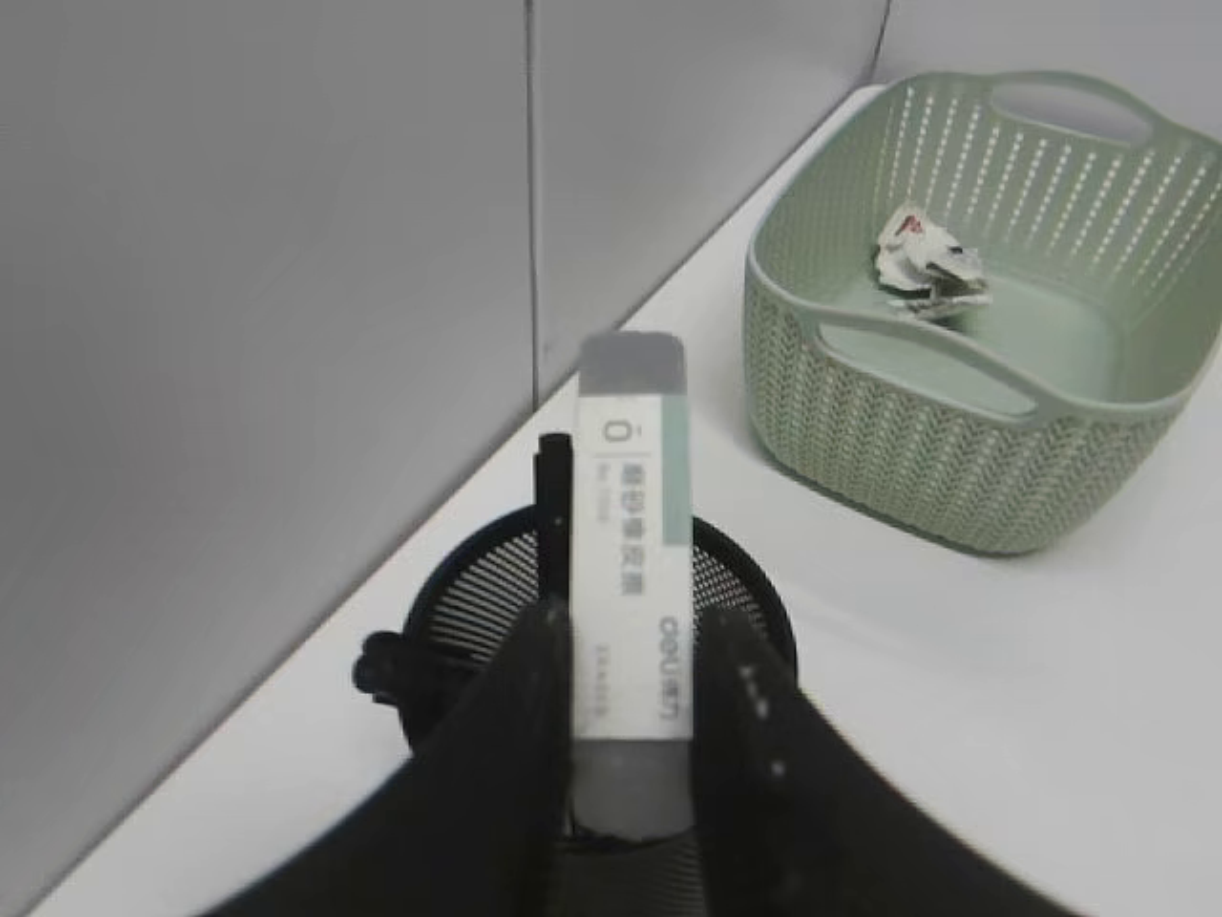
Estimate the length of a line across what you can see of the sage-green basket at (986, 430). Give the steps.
Physical size ≈ 15.7 cm
Edge pixels: (789, 188), (1182, 405)
Size in pixels = sqrt((1182 - 789)^2 + (405 - 188)^2) = 449 px
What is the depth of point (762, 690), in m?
0.094
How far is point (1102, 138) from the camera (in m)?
0.417
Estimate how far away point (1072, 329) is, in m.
0.437
